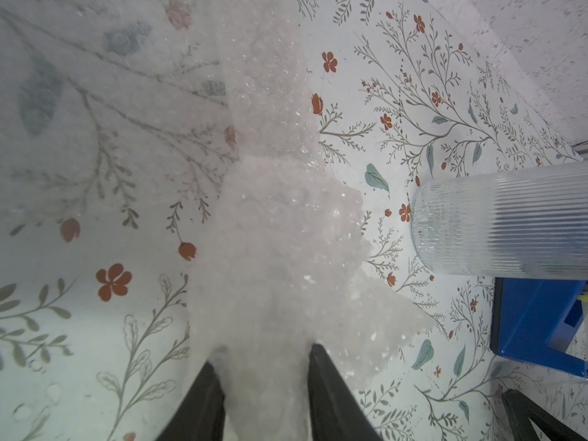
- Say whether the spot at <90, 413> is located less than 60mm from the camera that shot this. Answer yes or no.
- No.
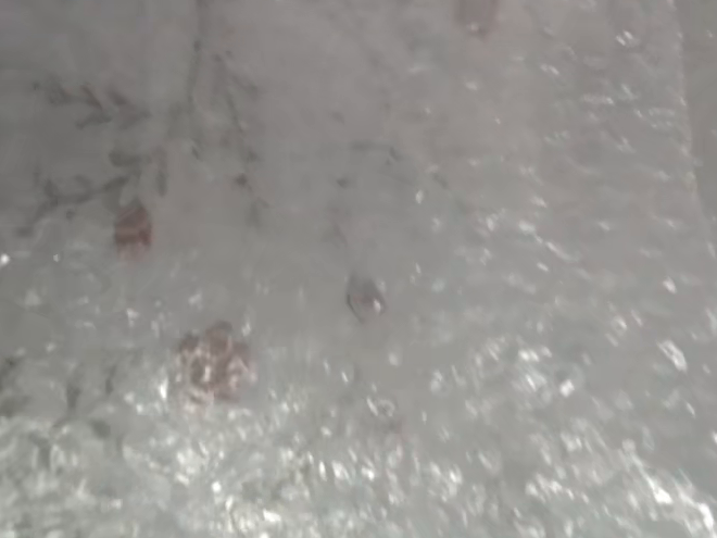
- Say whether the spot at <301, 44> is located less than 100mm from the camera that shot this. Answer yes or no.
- No.
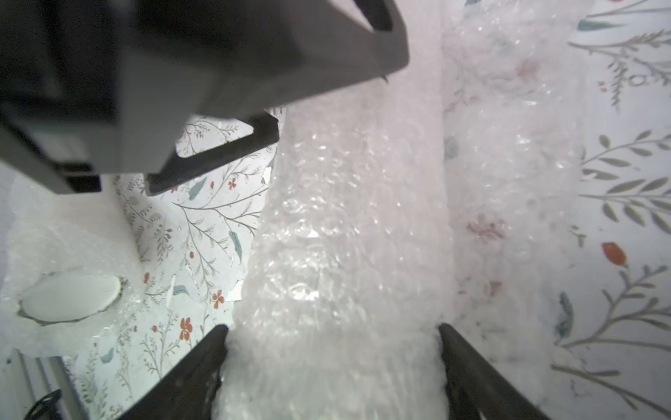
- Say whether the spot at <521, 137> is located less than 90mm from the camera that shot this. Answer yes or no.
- No.
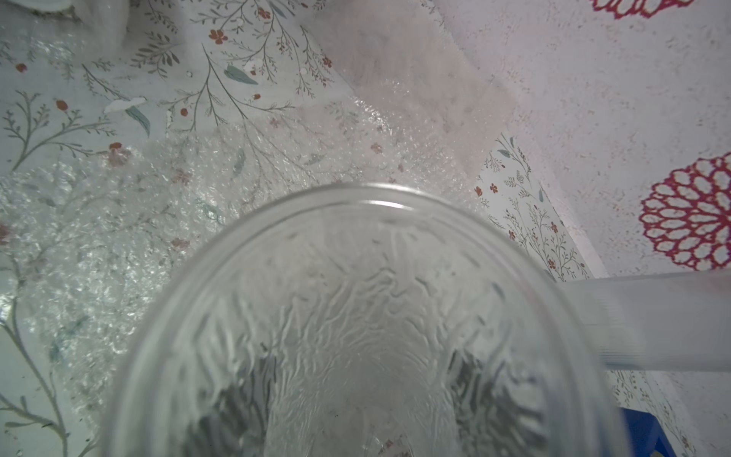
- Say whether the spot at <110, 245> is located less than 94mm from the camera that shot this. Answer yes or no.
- No.
